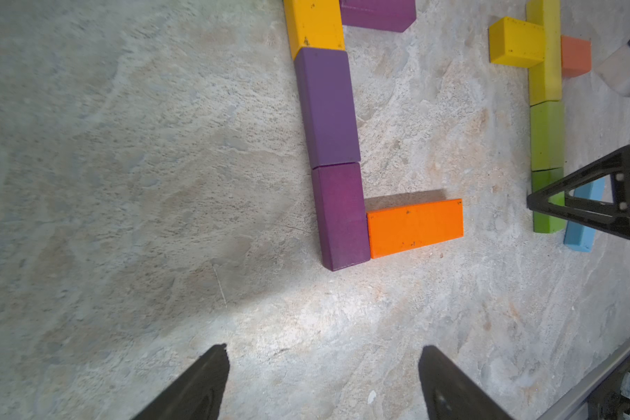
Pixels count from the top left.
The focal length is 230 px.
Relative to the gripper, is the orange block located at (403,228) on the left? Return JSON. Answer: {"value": false}
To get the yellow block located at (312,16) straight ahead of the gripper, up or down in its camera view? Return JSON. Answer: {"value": "up"}
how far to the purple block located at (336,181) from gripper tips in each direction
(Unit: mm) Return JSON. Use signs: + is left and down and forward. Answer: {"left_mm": -6, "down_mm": -45, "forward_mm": 70}
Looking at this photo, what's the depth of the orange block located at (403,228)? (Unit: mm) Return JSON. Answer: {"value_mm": 158}
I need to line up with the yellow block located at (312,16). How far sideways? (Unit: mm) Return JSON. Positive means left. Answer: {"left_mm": 7}
